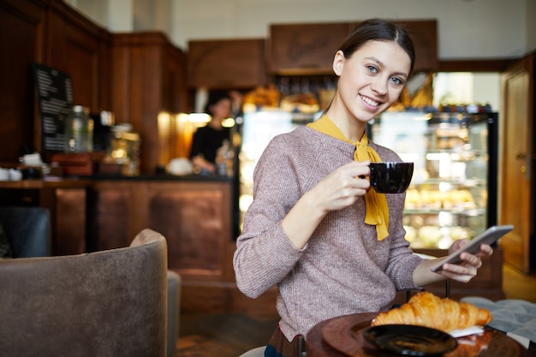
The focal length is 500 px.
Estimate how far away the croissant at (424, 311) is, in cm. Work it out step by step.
Edges: (379, 313), (489, 323)
Physical span ≈ 19.9 cm
Span in pixels = √((489 - 379)² + (323 - 313)²) = 110 px
Distance = focal length × physical span / span in pixels = 500 × 19.9 / 110 = 90.5 cm
